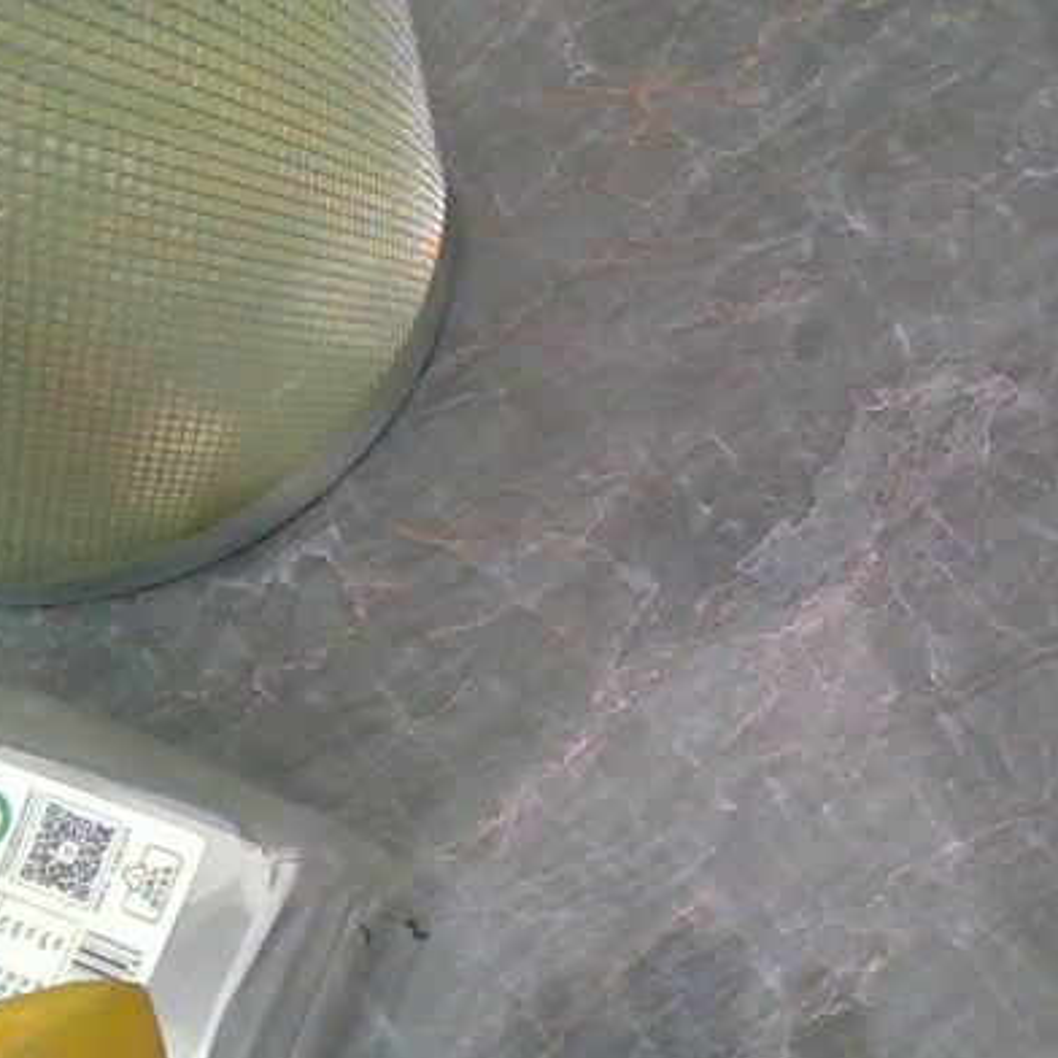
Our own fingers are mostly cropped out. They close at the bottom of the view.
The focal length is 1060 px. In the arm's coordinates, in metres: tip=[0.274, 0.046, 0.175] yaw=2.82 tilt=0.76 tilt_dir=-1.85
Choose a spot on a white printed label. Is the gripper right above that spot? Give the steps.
White printed label: at (25, 865)
Where the gripper would land: (714, 997)
Gap right in the image ≈ -0.136 m
Gap up in the image ≈ 0.025 m
Image right, in the arm's axes = (cos(yaw), sin(yaw)) = (cos(2.82), sin(2.82)) = (-0.949, 0.316)
Image up, in the arm's axes = (-sin(yaw), cos(yaw)) = (-0.316, -0.949)
Move = gap right * image right + gap up * image up = -0.136 * (-0.949, 0.316) + 0.025 * (-0.316, -0.949) = (0.121, -0.067) m
Goal = tip + move = (0.274, 0.046) + (0.121, -0.067) = (0.395, -0.021) m
Distance to move = sqrt(0.121^2 + (-0.067)^2) = 0.138 m
Lined up (within 0.02 m)? 0.138 >= 0.02, so no
